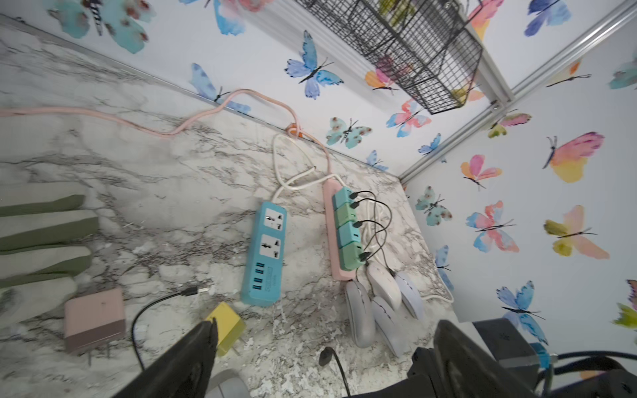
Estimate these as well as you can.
Prompt: Is the distance from the camera to the surface at 553,189 smaller than the distance from the camera to the surface at 271,45? Write 1 for yes and 0 for no.
Response: 0

Prompt: Checking: how far is the surface at 458,124 from the surface at 192,148? No need to be exact. Don't use digits.
Response: Eighty-one centimetres.

Prompt: Which is closer: the surface at 576,206, the surface at 192,148?
Response: The surface at 192,148.

Prompt: Identify the one closer to the camera: the surface at 410,276 or the surface at 81,342.
Response: The surface at 81,342.

Prompt: So how far away from us is the surface at 458,124 in this picture? No need to be exact. Don't use digits.
Response: Seventy-six centimetres.

Prompt: Between the surface at 553,189 and the surface at 271,45, how far is it? No need to be exact. Don't use digits.
Response: Seventy-eight centimetres.

Prompt: How far apart are the surface at 410,276 and the surface at 81,342 in real space, point to point? No need to be exact. Don't use digits.
Response: Sixty-two centimetres.

